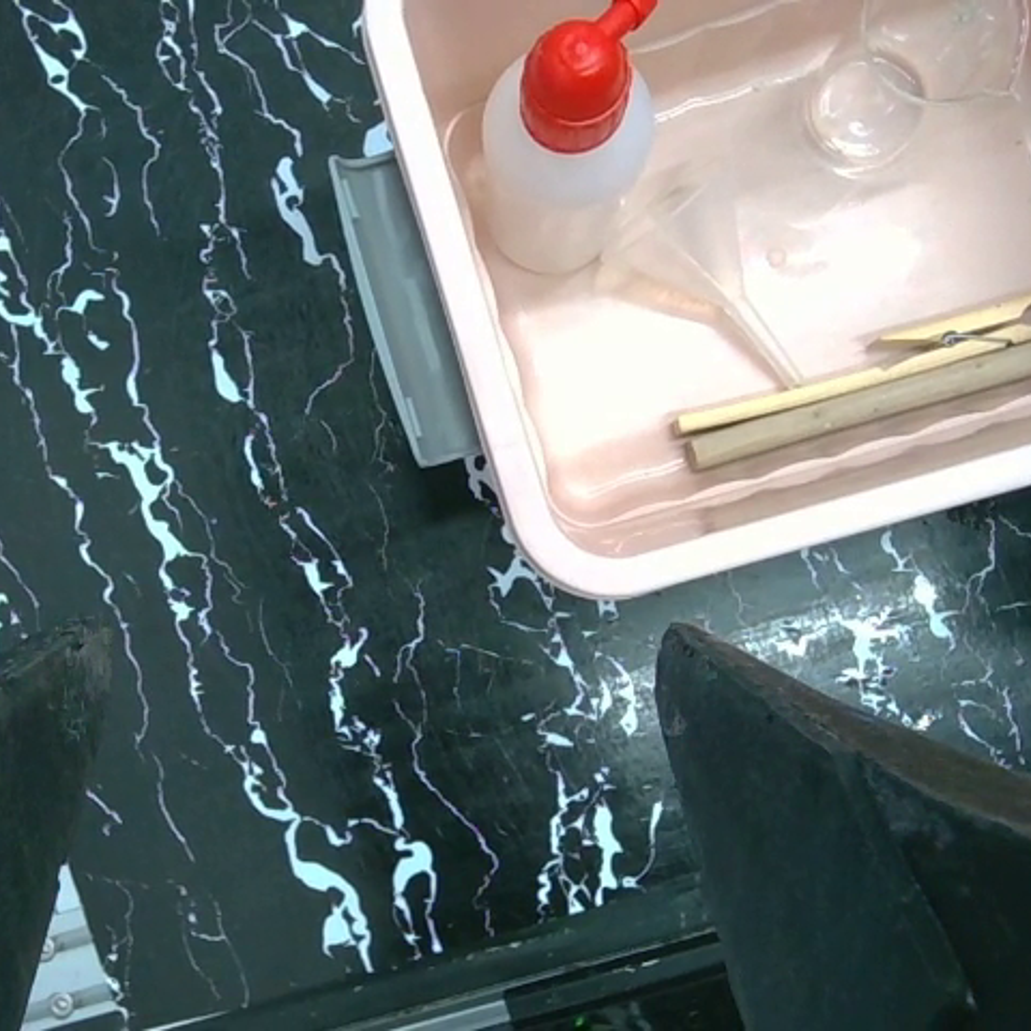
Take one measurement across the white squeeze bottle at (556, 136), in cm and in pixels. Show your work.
True span ≈ 5.6 cm
Endpoints: (483, 135), (651, 138)
Span in the image = √((651 - 483)² + (138 - 135)²) = 168 px
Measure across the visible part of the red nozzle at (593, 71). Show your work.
True span ≈ 3.1 cm
Endpoints: (530, 53), (631, 83)
Span in the image = √((631 - 530)² + (83 - 53)²) = 105 px
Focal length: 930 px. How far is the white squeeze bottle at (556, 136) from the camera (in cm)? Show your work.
Distance = focal length × true span / span in the image = 930 × 5.6 / 168 = 31.0 cm
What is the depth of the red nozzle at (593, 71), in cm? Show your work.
Distance = focal length × true span / span in the image = 930 × 3.1 / 105 = 27.5 cm
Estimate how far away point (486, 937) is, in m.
0.42
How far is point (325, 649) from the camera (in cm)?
42.9
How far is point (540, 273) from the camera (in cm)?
41.3
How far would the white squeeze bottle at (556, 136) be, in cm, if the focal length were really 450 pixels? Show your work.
Distance = focal length × true span / span in the image = 450 × 5.6 / 168 = 15.0 cm
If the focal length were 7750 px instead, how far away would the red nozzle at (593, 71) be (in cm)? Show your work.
Distance = focal length × true span / span in the image = 7750 × 3.1 / 105 = 228.8 cm
